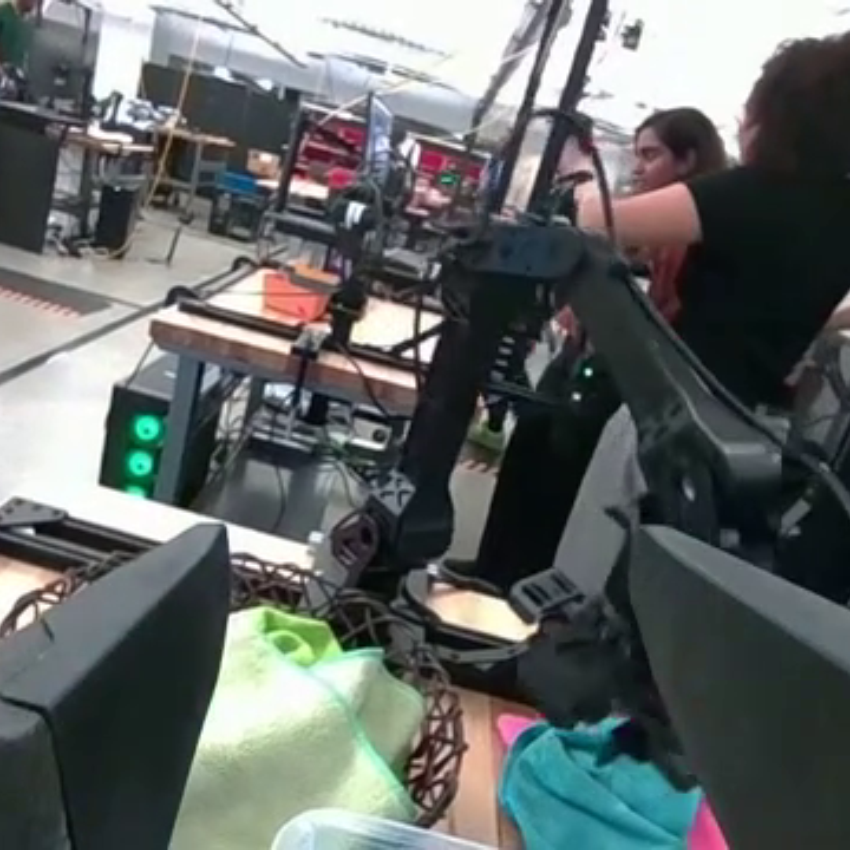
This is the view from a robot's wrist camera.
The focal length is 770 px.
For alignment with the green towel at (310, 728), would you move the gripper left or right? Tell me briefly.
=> Left, I think.
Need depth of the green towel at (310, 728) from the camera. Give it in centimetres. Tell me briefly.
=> 44.7 cm.
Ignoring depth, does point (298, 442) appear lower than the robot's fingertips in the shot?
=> No.
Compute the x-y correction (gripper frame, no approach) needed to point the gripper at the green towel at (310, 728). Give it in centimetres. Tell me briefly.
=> You'd move 4.7 cm to the left and 26.1 cm down.
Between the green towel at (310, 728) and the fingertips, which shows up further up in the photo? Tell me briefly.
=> The fingertips are further up in the photo.
